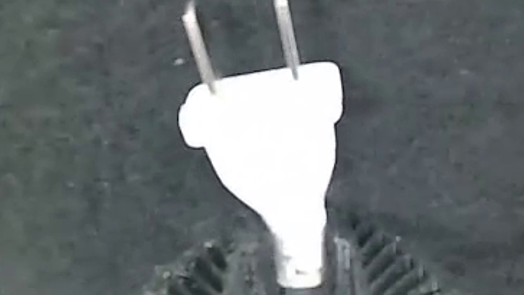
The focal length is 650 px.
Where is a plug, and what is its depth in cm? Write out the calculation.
Location: (261, 124)
Endpoints: (182, 133), (335, 140)
Size in pixels = √((335 - 182)² + (140 - 133)²) = 153 px
Actual size ≈ 2.4 cm
Distance from the camera = focal length × actual size / size in pixels = 650 × 2.4 / 153 = 10.2 cm
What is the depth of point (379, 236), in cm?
11.1
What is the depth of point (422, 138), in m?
0.109
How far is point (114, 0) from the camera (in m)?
0.098
